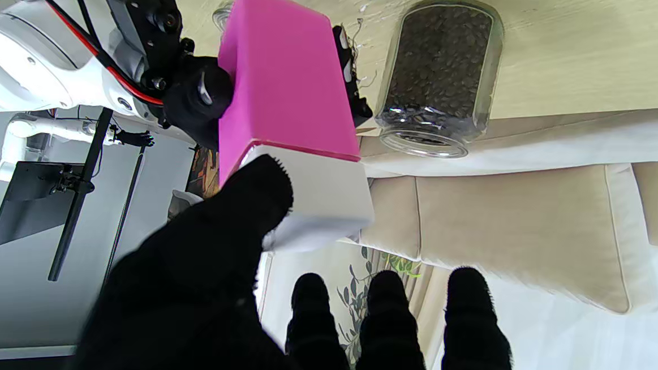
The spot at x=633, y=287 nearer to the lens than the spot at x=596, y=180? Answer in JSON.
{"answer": true}

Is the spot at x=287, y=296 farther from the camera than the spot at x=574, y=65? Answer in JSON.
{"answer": true}

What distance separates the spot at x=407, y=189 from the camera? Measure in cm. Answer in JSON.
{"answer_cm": 83.5}

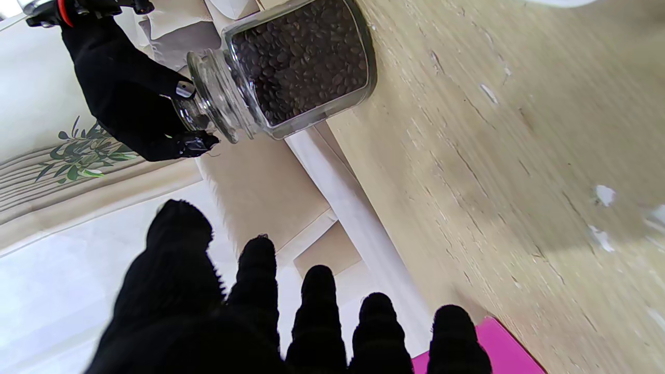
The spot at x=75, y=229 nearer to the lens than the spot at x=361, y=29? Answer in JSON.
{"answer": false}

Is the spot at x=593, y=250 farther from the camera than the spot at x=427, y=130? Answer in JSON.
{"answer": false}

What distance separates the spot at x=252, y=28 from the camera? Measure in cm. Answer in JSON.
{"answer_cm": 24.2}

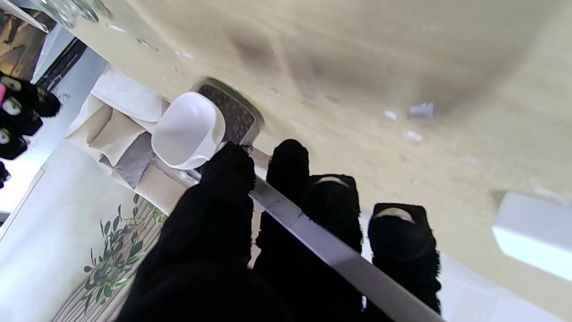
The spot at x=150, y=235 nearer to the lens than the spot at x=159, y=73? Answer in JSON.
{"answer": false}

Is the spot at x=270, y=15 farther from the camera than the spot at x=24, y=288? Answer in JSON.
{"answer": false}

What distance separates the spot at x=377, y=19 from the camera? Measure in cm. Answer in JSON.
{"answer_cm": 11.1}

